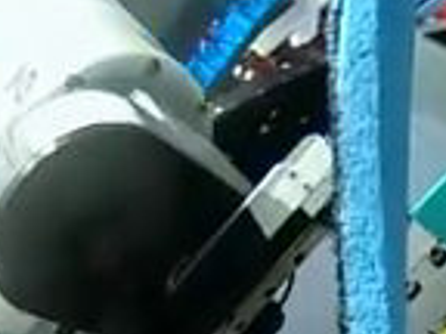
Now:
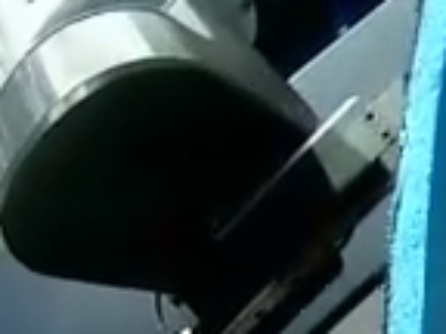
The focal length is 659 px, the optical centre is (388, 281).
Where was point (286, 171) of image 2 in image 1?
[227, 228]
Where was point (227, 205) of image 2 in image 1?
[177, 262]
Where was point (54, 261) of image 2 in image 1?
[28, 300]
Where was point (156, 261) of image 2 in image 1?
[116, 309]
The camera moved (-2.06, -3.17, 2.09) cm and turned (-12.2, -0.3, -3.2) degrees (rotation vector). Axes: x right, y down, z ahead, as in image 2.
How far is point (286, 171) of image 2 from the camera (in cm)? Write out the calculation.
Match in image 1: (227, 228)
Lens distortion: small
With the camera's turn undone = (227, 228) rotated by (12.2, 0.3, 3.2) degrees = (231, 73)
Shift in y = 73 − 171 = -98 px
Pixels from centre = 73 − 281 = -208 px
Depth = (focal length × move down − pixels from centre × move ahead) ÷ shift = (659 × (-3.17) − (-208) × 2.09) ÷ (-98) = (-2089.03 − (-434.72)) ÷ (-98) = -1654.31 ÷ (-98) = 16.9 cm
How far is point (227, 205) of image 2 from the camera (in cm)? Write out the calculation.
Match in image 1: (177, 262)
Lens distortion: too large to triangulate
Depth ≈ 17.6 cm
